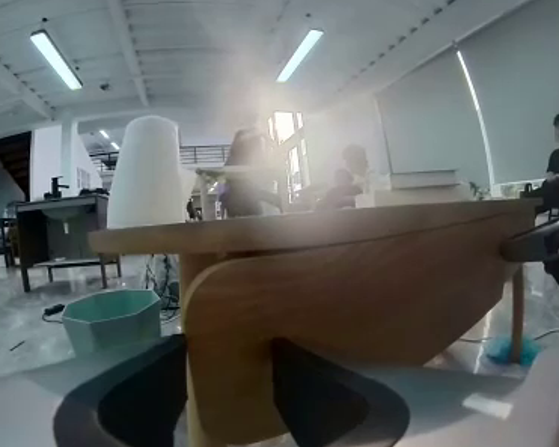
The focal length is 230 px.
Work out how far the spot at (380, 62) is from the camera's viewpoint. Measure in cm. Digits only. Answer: 345.9
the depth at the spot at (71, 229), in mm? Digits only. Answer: 1422
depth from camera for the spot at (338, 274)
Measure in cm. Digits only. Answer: 9.7
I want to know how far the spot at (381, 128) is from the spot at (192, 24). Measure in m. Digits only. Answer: 3.438
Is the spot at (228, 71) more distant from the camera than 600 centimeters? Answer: no
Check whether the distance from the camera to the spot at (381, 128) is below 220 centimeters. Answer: no
